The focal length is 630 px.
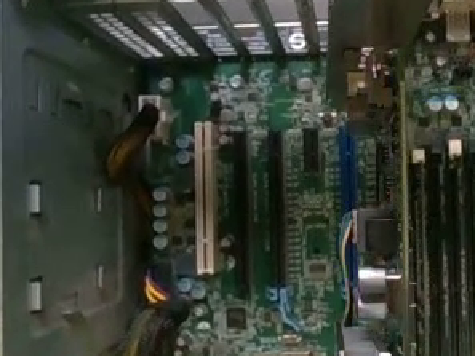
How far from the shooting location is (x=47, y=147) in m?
0.27

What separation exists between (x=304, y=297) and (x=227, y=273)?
0.05 metres

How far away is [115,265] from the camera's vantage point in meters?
0.34

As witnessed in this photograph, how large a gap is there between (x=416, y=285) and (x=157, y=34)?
19.5 cm

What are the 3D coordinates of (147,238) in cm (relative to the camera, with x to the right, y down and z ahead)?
(-5.2, 3.6, 38.3)

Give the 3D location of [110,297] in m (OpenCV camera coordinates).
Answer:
(-0.064, 0.062, 0.335)

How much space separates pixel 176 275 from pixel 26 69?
0.16 meters

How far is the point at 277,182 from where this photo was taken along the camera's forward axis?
36.5 cm

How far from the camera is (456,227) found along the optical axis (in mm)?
344

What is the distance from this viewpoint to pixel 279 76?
37.0 cm

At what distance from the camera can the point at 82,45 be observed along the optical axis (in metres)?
0.31

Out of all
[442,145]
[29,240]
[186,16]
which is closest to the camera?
[29,240]

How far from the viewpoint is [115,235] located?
346 millimetres

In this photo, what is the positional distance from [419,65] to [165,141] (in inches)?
6.07

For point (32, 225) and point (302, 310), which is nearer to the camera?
point (32, 225)

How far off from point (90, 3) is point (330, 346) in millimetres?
221

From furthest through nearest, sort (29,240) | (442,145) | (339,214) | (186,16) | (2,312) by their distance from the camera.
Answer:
(339,214)
(442,145)
(186,16)
(29,240)
(2,312)

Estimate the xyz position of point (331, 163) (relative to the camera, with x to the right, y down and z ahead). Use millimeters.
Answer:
(55, -8, 361)

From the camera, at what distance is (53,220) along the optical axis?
0.28m

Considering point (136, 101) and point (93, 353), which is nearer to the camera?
point (93, 353)

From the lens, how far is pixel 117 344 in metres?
0.34

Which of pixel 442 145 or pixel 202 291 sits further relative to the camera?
pixel 202 291

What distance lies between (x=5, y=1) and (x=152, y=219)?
164mm
